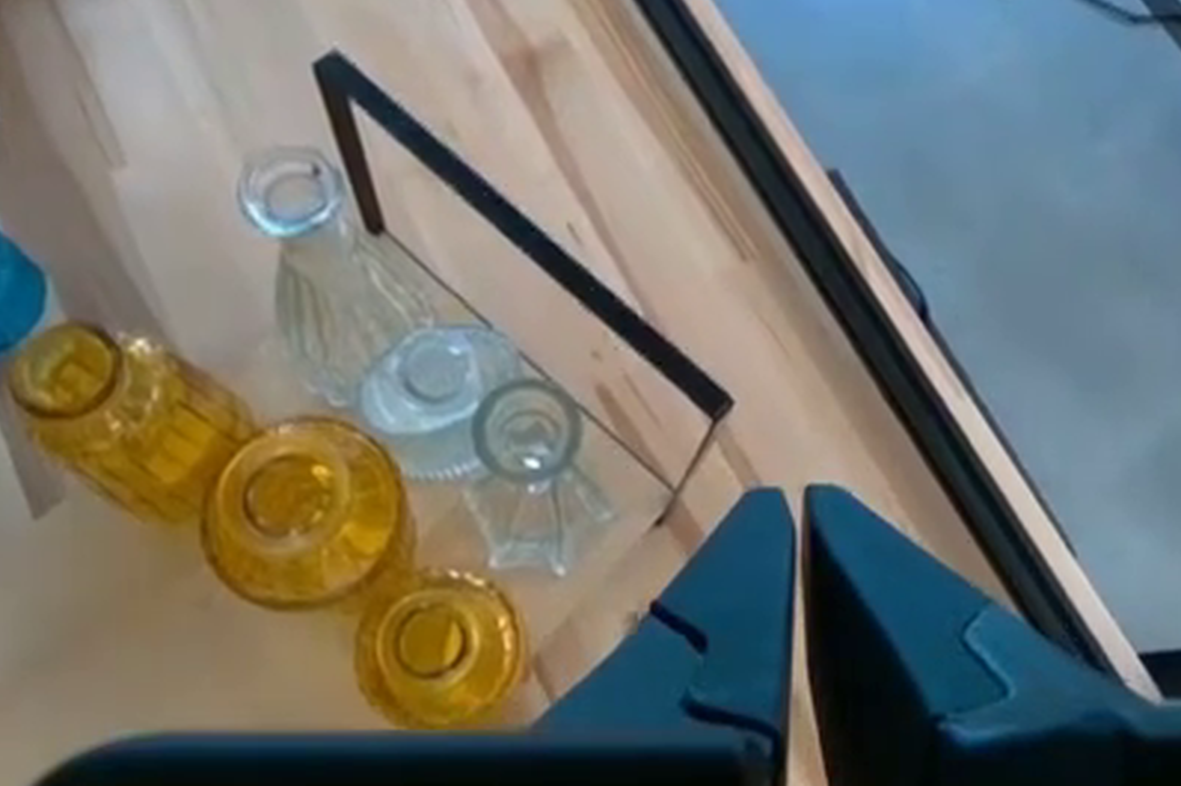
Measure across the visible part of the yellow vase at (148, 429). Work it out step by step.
Real span ≈ 7.5 cm
Endpoints: (25, 347), (215, 474)
Apparent span = √((215 - 25)² + (474 - 347)²) = 229 px
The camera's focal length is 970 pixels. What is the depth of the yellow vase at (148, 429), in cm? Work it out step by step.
Distance = focal length × real span / apparent span = 970 × 7.5 / 229 = 31.8 cm
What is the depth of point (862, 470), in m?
0.520
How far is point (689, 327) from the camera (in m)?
0.535
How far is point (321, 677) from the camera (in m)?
0.407
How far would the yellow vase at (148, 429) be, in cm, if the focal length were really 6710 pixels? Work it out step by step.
Distance = focal length × real span / apparent span = 6710 × 7.5 / 229 = 219.8 cm
